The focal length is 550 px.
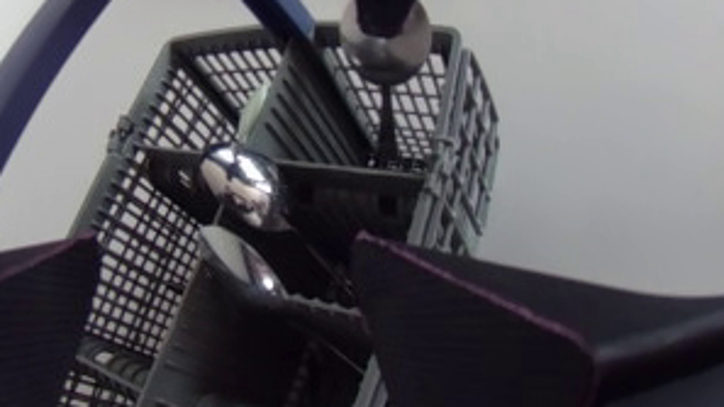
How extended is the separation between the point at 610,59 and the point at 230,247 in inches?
9.86

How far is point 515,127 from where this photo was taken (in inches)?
12.10

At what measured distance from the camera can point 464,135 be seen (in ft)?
0.660

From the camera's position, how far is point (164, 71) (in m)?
0.245

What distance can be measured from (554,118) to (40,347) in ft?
0.947

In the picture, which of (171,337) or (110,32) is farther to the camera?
(110,32)

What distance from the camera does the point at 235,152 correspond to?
195 millimetres

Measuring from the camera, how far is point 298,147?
220 millimetres

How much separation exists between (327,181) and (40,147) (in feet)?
1.214

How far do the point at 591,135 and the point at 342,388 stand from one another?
0.185 m

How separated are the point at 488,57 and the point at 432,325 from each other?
0.927 ft

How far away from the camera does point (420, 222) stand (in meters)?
0.184

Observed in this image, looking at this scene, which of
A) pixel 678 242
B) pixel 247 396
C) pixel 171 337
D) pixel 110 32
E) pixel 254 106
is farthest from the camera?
pixel 110 32

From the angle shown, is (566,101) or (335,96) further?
(566,101)

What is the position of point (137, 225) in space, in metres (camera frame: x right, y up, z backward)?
(-0.104, -0.012, -0.243)

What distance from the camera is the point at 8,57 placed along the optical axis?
11.3cm

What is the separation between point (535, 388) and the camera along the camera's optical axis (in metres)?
0.056

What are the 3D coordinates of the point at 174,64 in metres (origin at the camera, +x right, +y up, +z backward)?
(-0.089, 0.066, -0.248)

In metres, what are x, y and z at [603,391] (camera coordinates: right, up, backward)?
(0.023, -0.018, -0.047)

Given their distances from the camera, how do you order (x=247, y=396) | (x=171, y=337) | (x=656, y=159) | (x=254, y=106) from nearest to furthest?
(x=171, y=337) → (x=254, y=106) → (x=247, y=396) → (x=656, y=159)

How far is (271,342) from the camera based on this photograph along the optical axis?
23.1 centimetres

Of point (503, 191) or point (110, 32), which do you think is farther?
point (110, 32)

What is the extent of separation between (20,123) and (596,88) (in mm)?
293
